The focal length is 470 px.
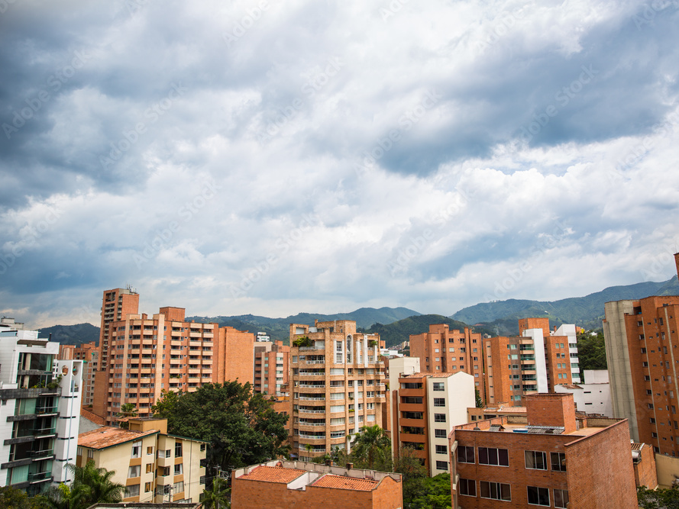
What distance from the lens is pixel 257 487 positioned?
33.2 meters

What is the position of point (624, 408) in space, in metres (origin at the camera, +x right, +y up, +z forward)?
(47.56, -25.83, 78.16)

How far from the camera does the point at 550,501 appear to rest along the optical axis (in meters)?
30.7

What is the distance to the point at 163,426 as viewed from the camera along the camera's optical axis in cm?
5269

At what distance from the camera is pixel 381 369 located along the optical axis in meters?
79.8

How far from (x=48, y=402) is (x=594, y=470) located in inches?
1718

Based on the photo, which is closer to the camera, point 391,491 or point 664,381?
point 391,491

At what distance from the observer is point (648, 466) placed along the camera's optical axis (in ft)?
183

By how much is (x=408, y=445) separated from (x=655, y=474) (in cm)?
3161

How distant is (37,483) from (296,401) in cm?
3886

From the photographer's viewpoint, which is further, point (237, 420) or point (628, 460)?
point (237, 420)

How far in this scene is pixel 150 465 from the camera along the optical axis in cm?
4740

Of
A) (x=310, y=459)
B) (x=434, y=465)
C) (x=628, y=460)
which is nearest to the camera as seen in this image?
(x=628, y=460)

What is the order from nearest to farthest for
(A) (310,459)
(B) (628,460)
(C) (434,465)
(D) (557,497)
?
(D) (557,497)
(B) (628,460)
(C) (434,465)
(A) (310,459)

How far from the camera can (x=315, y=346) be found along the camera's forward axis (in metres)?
72.8

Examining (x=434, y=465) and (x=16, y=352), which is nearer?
(x=16, y=352)

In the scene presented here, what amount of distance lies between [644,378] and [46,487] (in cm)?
8235

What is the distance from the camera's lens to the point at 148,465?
1861 inches

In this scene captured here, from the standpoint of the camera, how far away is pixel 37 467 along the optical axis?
3925cm

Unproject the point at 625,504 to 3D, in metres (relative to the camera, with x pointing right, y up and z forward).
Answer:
(21.72, -18.97, 35.50)

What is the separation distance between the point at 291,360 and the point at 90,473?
38.9m

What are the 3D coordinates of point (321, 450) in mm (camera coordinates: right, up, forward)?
(-2536, -28561, 68439)

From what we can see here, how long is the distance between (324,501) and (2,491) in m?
23.7
